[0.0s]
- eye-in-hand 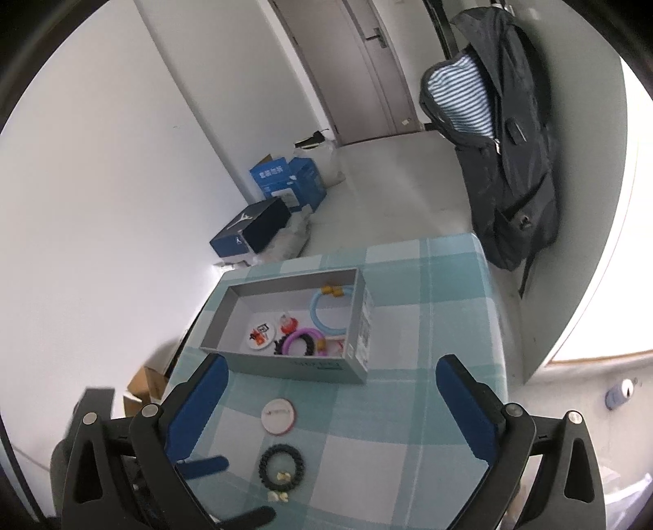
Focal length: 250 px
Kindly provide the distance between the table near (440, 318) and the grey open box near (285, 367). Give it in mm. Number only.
162
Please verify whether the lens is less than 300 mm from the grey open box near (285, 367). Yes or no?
Yes
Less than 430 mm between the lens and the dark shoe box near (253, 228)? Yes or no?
No
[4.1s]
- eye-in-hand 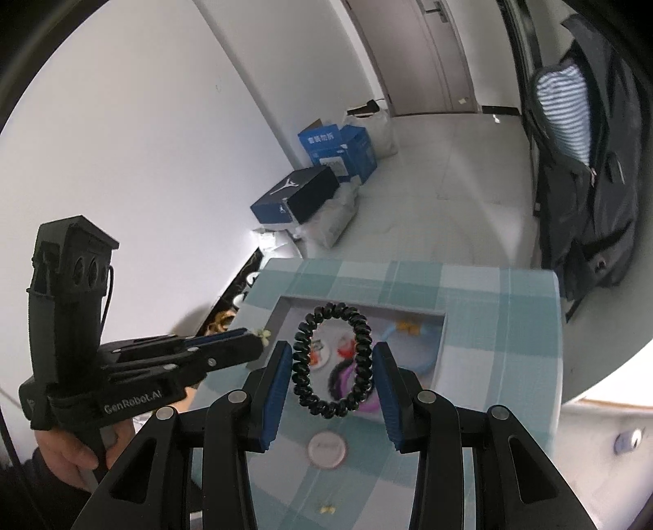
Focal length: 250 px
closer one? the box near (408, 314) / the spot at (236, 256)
box near (408, 314)
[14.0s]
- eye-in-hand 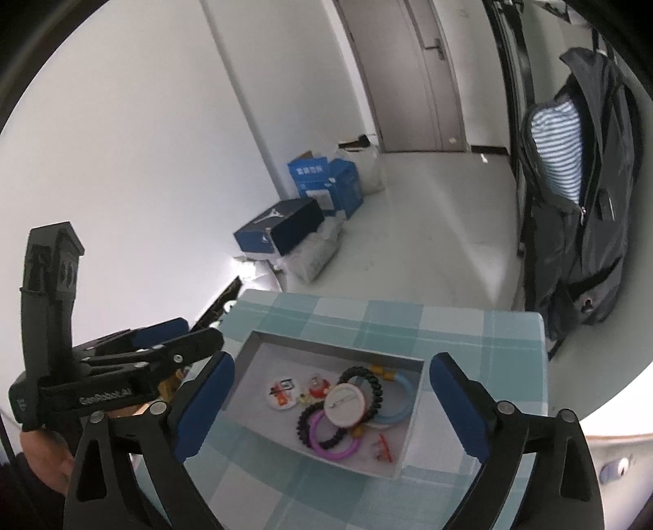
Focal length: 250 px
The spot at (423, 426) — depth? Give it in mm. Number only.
194
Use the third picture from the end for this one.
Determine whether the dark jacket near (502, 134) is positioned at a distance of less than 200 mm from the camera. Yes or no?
No
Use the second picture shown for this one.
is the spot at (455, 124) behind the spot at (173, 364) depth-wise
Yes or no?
Yes
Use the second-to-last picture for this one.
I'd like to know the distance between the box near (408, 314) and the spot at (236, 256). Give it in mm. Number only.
1035
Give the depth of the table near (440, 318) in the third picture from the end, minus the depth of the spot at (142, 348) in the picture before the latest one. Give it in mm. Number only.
103
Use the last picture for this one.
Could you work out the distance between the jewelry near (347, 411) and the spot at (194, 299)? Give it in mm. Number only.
991
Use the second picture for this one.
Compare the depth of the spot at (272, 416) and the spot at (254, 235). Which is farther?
spot at (254, 235)
